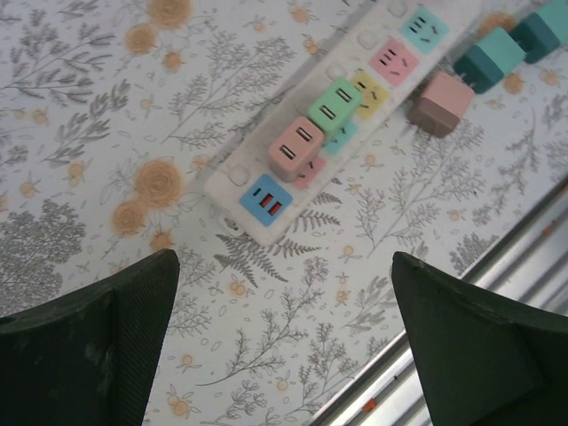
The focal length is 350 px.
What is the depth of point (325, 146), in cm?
30.0
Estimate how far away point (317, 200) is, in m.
0.327
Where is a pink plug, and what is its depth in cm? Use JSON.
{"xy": [296, 146], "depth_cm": 25.3}
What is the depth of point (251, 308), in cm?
31.9
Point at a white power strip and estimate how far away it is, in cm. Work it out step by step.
Position in the image: (403, 37)
Endpoints: (310, 72), (374, 130)
Size in the image = √((374 − 310)² + (130 − 72)²) = 86 px
Actual size ≈ 7.6 cm
Depth = focal length × actual size / size in the image = 350 × 7.6 / 86 = 30.9 cm
